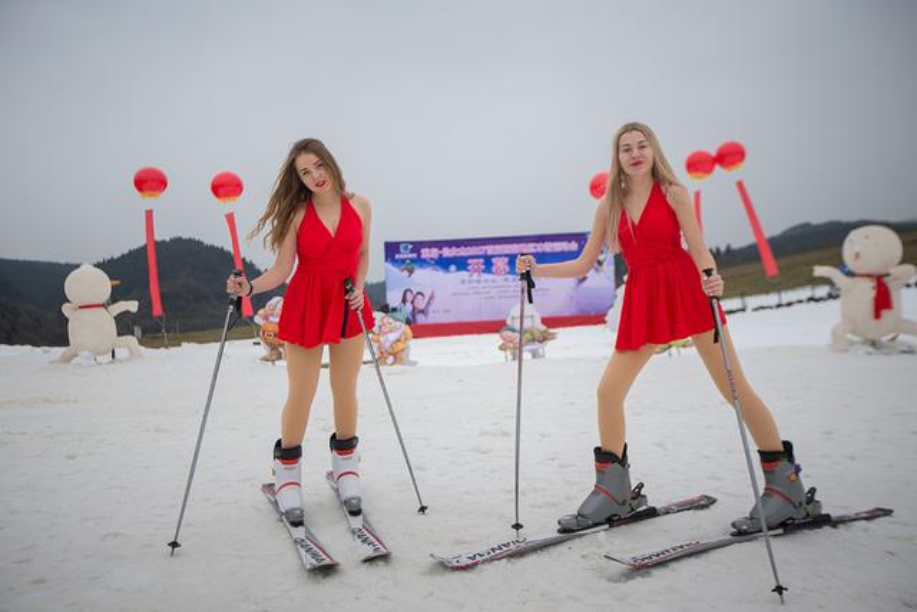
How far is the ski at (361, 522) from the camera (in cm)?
230.2
